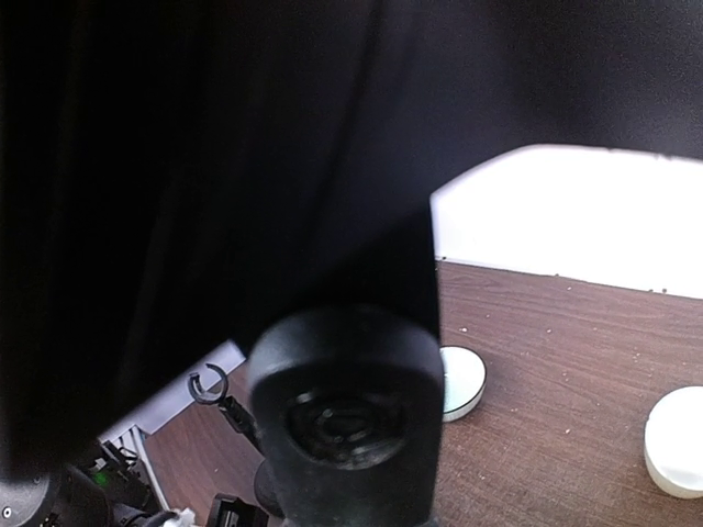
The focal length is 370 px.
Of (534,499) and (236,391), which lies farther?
(236,391)

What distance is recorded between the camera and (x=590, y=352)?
1.418ft

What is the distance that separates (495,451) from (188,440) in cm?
50.2

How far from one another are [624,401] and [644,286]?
24.9cm

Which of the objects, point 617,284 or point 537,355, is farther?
point 617,284

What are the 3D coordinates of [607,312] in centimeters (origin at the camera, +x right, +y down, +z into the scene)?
(38.4, 7.8, 47.8)

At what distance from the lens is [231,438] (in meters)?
0.54

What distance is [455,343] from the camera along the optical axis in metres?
0.56

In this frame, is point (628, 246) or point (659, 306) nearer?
point (659, 306)

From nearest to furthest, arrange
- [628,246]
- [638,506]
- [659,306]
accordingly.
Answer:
[638,506] < [659,306] < [628,246]

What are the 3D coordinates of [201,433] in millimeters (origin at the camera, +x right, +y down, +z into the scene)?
(-271, 300, 566)

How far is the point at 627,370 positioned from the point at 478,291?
0.32 metres

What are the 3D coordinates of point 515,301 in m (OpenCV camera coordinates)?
(0.270, 0.068, 0.593)

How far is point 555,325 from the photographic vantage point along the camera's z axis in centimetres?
50.5

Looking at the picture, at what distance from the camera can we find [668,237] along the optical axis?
0.43 metres

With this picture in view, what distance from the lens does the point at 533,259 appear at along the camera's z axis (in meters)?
0.65

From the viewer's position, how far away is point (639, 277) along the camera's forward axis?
49.6 cm

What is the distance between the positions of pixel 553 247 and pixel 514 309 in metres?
0.14

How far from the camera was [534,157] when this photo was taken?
1.815 ft

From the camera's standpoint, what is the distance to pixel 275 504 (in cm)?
38.8

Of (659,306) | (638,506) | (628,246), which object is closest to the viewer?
(638,506)

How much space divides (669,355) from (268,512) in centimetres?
56.4

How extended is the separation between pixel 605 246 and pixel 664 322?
166 mm
